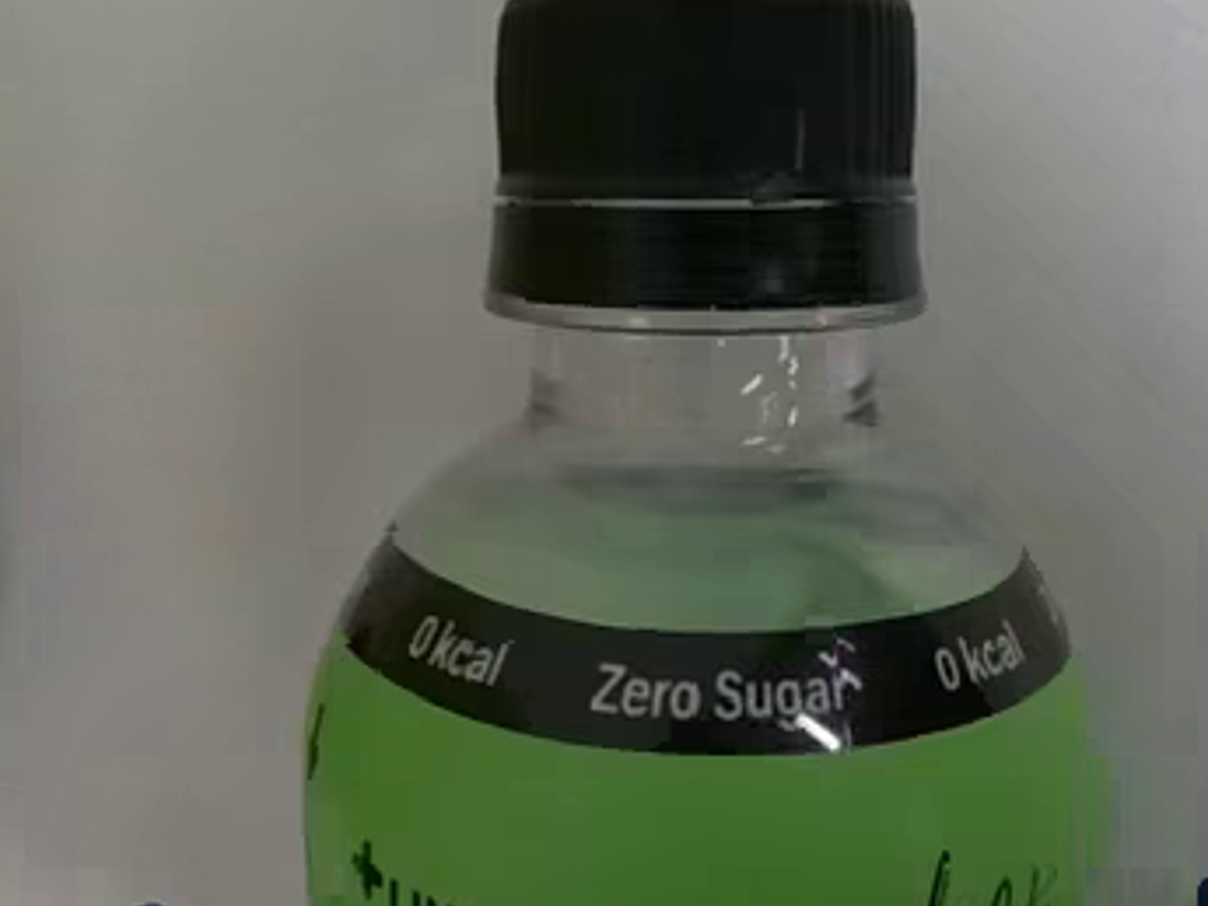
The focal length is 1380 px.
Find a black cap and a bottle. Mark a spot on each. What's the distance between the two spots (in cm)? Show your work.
Black cap: at (660, 138), depth ≈ 9.2 cm
Bottle: at (695, 869), depth ≈ 8.5 cm
Difference in the image plane ≈ 4.7 cm
Depth difference = 9.2 − 8.5 = 0.7 cm
Total distance = √(difference in the image plane² + depth difference²) = √(4.7² + 0.7²) = 4.8 cm
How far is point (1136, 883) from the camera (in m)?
0.147
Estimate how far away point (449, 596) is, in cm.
9.4
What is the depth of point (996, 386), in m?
0.136
